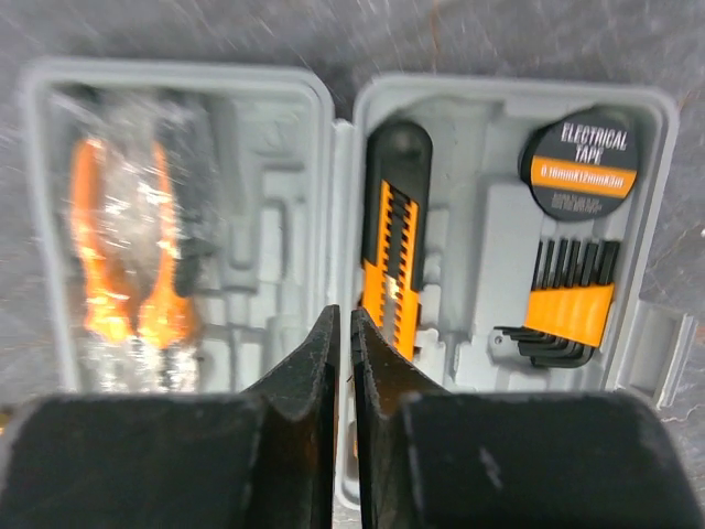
gripper axis vs the case at x=284, y=261: inside 1.4 cm? Return JSON.
Answer:
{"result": false}
Estimate depth: the case at x=284, y=261. In cm, please. A rough figure will do. Return JSON.
Answer:
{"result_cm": 19}
Tell me which way, left or right, the TCP should go for the orange-and-black utility knife at x=400, y=148. Return JSON.
Answer:
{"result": "right"}
Along the direction of approach, how far does the orange-and-black utility knife at x=400, y=148 lie ahead of the tips? In cm, please. A rough figure will do. Return JSON.
Answer:
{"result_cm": 6}
